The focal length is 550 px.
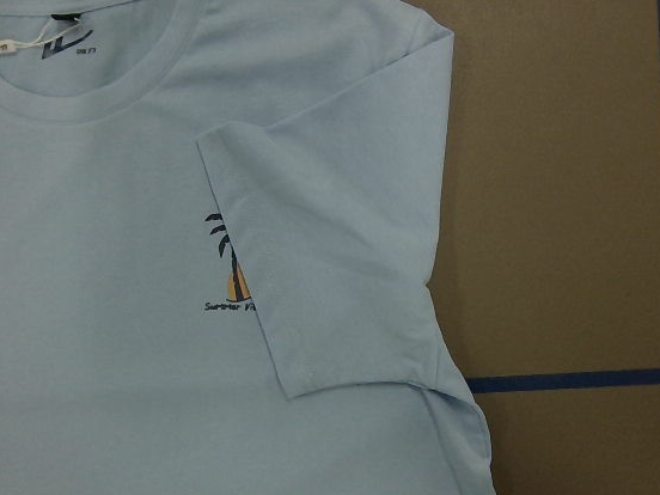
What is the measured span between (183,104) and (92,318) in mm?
152

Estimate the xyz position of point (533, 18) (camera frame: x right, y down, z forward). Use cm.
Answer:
(12.9, -14.5, 34.7)

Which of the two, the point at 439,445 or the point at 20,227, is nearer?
the point at 439,445

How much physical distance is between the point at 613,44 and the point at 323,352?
26.7 centimetres

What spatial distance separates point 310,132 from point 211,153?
2.59 inches

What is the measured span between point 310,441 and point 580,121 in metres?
0.265

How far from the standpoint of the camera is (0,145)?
14.70 inches

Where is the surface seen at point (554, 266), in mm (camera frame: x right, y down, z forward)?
(141, 12, 344)

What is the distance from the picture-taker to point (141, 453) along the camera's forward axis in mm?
361

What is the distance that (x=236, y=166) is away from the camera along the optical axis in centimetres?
35.8

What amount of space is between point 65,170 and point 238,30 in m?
0.147

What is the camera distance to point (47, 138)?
371mm

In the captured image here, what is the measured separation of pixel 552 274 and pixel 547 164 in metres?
0.069

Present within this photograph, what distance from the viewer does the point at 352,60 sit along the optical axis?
35.5 centimetres

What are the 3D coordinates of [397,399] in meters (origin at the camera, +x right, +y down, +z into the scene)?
(0.043, 0.096, 0.347)

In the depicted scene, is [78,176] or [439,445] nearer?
[439,445]

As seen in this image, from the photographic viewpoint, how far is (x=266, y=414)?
1.164 ft

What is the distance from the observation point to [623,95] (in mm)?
342

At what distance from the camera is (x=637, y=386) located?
33.9 centimetres

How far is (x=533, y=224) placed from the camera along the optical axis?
1.133 feet
